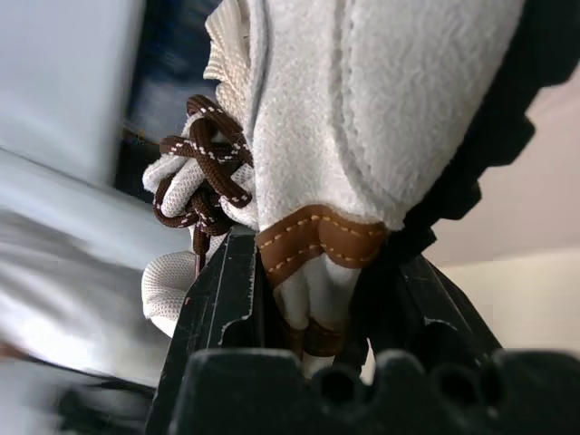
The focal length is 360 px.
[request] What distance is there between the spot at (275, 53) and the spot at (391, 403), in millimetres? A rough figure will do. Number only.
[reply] 58
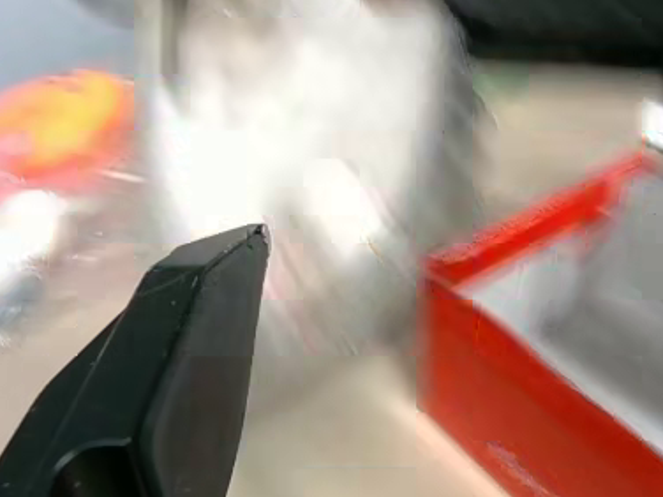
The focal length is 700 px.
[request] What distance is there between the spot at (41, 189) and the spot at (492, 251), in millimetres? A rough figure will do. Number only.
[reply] 266
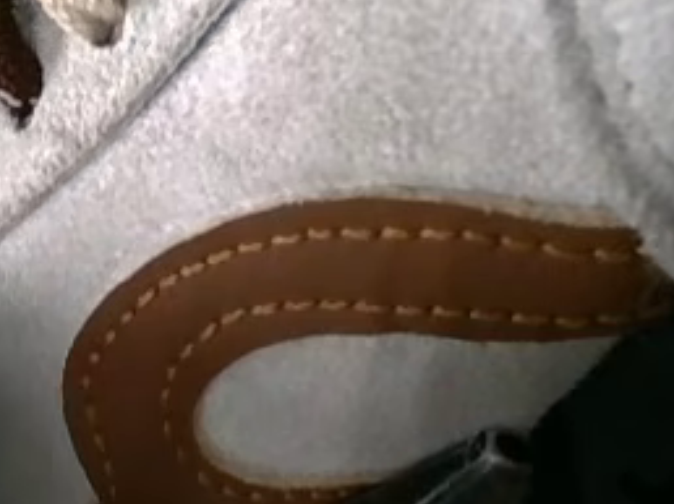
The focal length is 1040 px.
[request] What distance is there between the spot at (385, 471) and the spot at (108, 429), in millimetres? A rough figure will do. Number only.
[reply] 22
